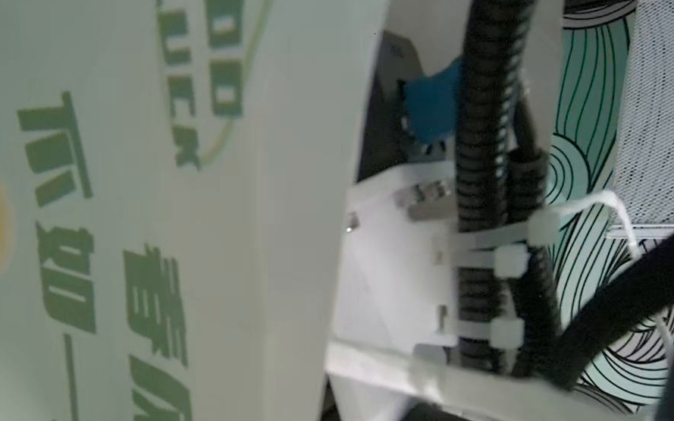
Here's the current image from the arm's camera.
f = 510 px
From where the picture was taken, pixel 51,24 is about 3.4 inches away.
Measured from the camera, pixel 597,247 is 28.7 inches away.
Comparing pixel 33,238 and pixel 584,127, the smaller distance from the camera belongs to pixel 33,238.
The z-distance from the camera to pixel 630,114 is 26.4 inches.
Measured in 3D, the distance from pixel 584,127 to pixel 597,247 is 5.9 inches.
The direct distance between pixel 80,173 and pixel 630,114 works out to 27.2 inches.
